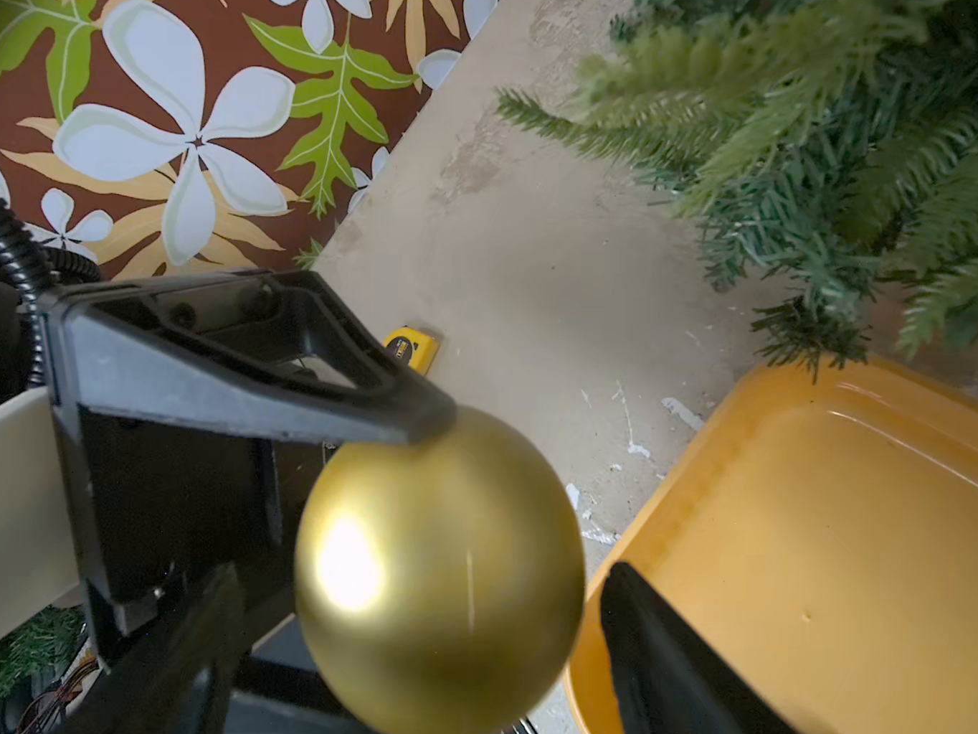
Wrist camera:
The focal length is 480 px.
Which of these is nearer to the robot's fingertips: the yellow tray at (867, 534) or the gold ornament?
The gold ornament
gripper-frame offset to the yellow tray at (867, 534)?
Right 9.8 inches, down 5.3 inches and forward 5.1 inches
